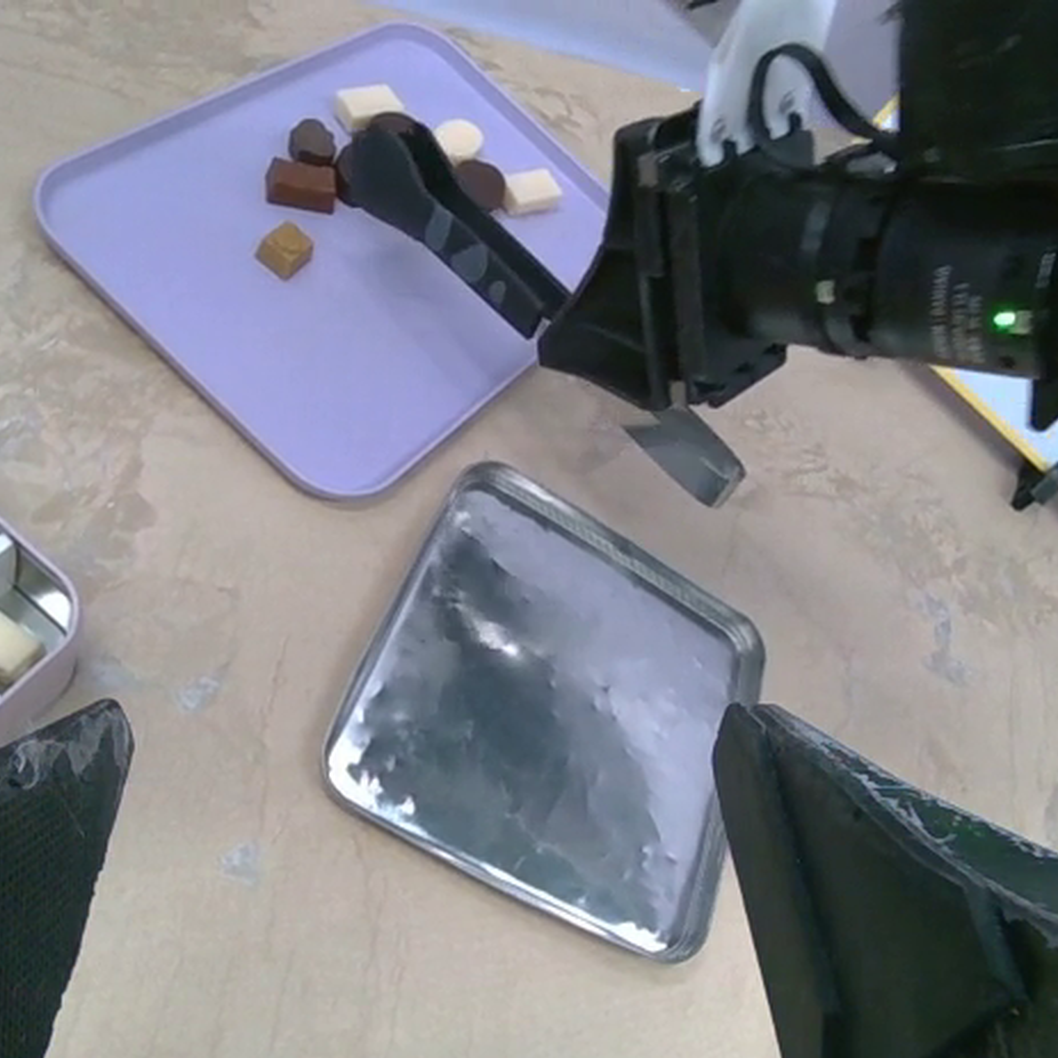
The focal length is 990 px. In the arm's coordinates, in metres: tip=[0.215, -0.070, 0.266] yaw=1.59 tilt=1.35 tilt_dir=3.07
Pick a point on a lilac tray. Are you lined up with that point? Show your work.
Lilac tray: pixel (197, 343)
Spot straight below the gripper: (201, 942)
Offset right in the picture ≈ -0.039 m
Offset up in the picture ≈ 0.262 m
Picture right, in the arm's axes = (cos(yaw), sin(yaw)) = (cos(1.59), sin(1.59)) = (-0.019, 1.000)
Picture up, in the arm's axes = (-sin(yaw), cos(yaw)) = (-1.000, -0.019)
Move = offset right × picture right + offset up × picture up = -0.039 × (-0.019, 1.000) + 0.262 × (-1.000, -0.019) = (-0.261, -0.044) m
Target = tip + move = (0.215, -0.070) + (-0.261, -0.044) = (-0.046, -0.114) m
Distance to move = √((-0.261)² + (-0.044)²) = 0.265 m
Lined up (within 0.02 m)? 0.265 ≥ 0.02, so no
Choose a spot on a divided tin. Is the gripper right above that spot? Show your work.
Divided tin: pixel (49, 606)
Spot straight below the gripper: (201, 942)
Offset right in the picture ≈ -0.074 m
Offset up in the picture ≈ 0.107 m
Picture right, in the arm's axes = (cos(yaw), sin(yaw)) = (cos(1.59), sin(1.59)) = (-0.019, 1.000)
Picture up, in the arm's axes = (-sin(yaw), cos(yaw)) = (-1.000, -0.019)
Move = offset right × picture right + offset up × picture up = -0.074 × (-0.019, 1.000) + 0.107 × (-1.000, -0.019) = (-0.106, -0.076) m
Target = tip + move = (0.215, -0.070) + (-0.106, -0.076) = (0.109, -0.146) m
Distance to move = √((-0.106)² + (-0.076)²) = 0.130 m
Lined up (within 0.02 m)? 0.130 ≥ 0.02, so no
